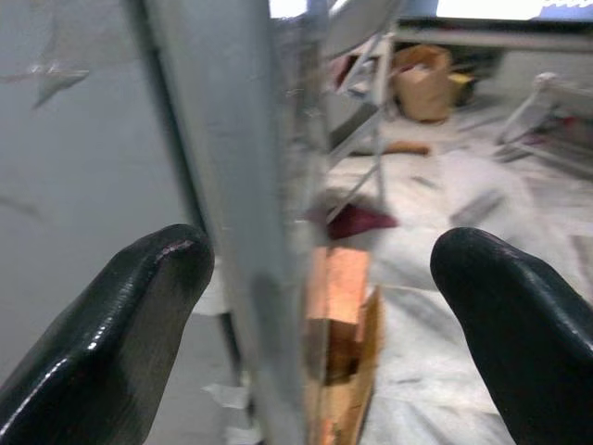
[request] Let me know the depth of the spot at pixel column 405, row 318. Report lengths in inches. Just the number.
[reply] 38.4
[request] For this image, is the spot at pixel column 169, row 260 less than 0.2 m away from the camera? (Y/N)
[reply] Y.
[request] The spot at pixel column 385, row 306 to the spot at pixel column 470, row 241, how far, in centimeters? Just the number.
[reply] 96.0
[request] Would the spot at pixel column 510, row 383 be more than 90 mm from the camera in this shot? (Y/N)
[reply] N.
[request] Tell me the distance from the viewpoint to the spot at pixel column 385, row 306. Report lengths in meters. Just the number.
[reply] 1.003
